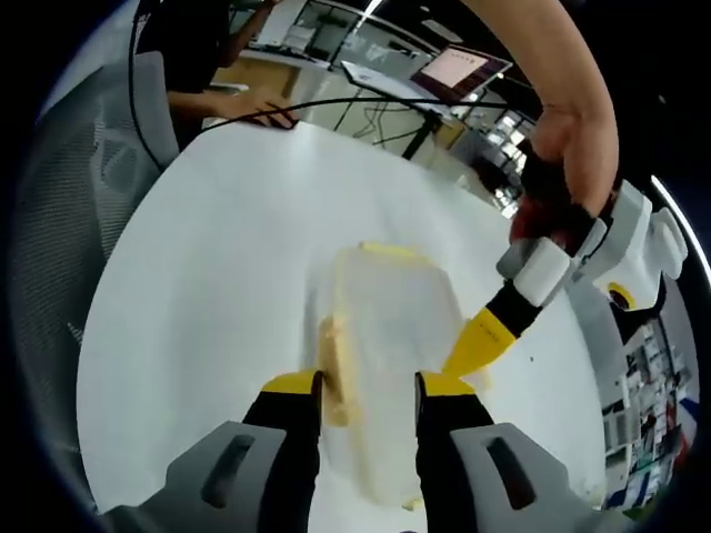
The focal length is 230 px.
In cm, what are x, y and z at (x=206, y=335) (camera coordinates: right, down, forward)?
(-12.1, 5.0, 14.4)

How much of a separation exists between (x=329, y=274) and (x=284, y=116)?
0.34m

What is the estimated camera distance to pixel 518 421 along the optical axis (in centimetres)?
22.3

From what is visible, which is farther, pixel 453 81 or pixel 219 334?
pixel 453 81

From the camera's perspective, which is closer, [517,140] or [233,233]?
[233,233]

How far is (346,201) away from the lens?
0.32m

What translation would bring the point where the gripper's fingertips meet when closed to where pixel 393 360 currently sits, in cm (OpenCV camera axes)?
(1.6, 2.9, 8.0)

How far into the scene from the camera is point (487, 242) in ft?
1.55

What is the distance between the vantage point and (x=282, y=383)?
0.285ft

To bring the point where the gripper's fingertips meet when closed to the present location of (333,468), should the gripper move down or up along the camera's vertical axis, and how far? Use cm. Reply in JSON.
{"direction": "down", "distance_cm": 9.2}

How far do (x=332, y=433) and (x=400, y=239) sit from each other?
0.25m

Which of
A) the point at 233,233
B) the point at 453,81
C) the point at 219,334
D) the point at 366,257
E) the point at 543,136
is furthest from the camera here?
the point at 453,81

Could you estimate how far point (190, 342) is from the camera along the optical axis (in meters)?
0.14

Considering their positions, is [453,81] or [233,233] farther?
[453,81]

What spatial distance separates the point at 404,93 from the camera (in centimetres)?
45.2

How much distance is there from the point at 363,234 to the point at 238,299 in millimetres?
170

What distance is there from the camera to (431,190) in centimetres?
48.7

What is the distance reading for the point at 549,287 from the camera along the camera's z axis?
0.09m

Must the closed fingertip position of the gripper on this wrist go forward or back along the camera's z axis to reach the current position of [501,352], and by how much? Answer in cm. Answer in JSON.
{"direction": "back", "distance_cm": 2.3}

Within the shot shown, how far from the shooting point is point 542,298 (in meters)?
0.09

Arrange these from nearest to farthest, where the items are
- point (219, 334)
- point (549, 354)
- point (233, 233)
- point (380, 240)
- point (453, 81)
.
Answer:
point (219, 334), point (233, 233), point (380, 240), point (549, 354), point (453, 81)

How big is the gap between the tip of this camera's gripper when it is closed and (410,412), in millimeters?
96

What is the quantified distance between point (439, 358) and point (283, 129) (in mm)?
461

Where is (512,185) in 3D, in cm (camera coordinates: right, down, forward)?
(304.5, -174.1, 394.1)

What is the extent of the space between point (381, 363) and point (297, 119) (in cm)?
45.1

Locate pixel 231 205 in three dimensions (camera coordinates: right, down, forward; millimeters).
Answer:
(-147, -71, 223)

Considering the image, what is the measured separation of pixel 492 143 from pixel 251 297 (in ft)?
17.55
